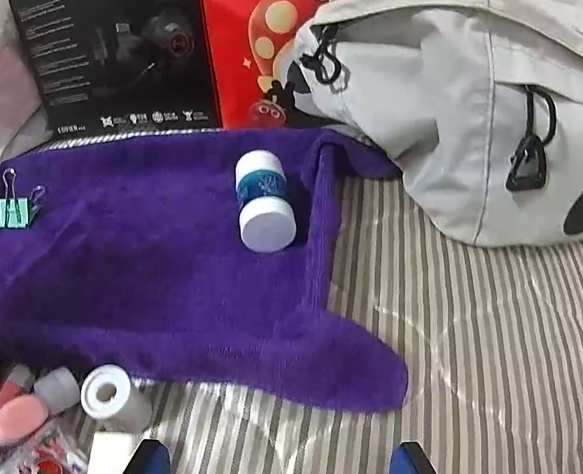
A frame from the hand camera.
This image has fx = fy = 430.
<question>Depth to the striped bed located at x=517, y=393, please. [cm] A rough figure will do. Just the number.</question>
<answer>21</answer>
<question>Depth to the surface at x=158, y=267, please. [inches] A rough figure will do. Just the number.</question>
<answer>11</answer>
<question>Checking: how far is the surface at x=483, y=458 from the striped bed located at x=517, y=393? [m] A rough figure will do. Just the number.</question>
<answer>0.05</answer>
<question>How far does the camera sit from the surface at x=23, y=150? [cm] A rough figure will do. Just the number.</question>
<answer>45</answer>
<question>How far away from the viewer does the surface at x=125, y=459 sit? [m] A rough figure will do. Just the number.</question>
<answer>0.17</answer>
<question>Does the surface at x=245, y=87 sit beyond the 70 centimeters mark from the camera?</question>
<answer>No</answer>
